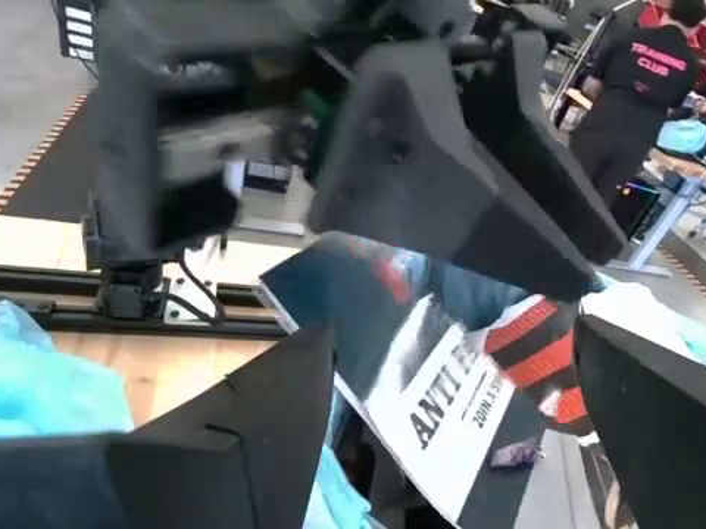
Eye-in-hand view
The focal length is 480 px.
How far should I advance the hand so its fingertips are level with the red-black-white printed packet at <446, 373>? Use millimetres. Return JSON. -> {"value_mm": 84}
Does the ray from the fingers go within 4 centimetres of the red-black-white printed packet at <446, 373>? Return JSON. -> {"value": false}
